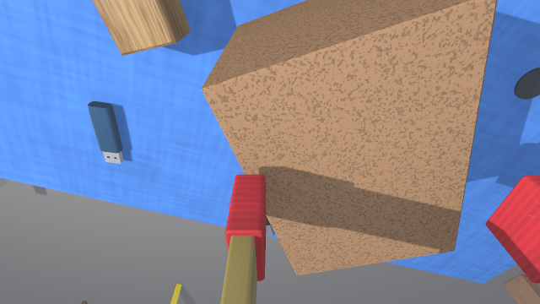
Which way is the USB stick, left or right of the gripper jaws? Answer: left
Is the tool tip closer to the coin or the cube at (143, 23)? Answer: cube
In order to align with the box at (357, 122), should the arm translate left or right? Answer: left
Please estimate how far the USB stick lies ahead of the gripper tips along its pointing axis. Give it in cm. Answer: 9.3
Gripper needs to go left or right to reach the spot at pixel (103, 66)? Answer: left
